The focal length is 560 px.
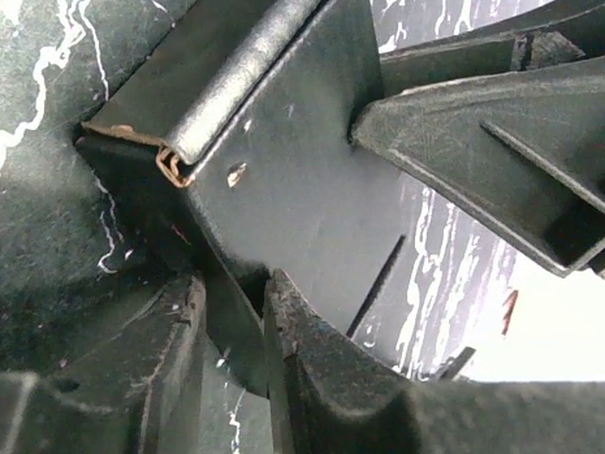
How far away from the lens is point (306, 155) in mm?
144

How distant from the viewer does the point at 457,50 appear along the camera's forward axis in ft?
0.584

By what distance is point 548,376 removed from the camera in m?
0.760

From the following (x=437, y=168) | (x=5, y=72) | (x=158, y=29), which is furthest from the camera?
(x=437, y=168)

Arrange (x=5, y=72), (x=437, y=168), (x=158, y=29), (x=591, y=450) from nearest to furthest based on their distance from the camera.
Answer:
(x=591, y=450) < (x=5, y=72) < (x=158, y=29) < (x=437, y=168)

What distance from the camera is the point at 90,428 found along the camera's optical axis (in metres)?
0.041

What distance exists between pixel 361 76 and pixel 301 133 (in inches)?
1.29

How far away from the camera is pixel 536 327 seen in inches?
29.72

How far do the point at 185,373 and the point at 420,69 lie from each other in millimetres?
134

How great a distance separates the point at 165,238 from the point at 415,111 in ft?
0.255

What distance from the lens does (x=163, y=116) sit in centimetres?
10.6

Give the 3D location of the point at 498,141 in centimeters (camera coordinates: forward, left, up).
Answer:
(16.6, -5.5, 2.5)

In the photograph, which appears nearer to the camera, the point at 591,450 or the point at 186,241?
the point at 591,450

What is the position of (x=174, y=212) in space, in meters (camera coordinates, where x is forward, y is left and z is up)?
(0.116, 0.027, 0.003)

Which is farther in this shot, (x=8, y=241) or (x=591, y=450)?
(x=8, y=241)

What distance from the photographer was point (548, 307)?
742 millimetres

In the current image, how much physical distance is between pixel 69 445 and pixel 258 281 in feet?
0.334

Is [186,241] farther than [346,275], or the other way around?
[346,275]

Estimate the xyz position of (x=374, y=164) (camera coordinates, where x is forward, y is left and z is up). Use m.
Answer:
(0.184, -0.022, 0.020)

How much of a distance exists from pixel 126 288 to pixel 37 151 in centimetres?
4.5

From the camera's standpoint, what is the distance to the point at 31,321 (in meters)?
0.115

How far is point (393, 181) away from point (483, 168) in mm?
39

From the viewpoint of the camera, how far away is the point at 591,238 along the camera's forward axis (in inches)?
6.87
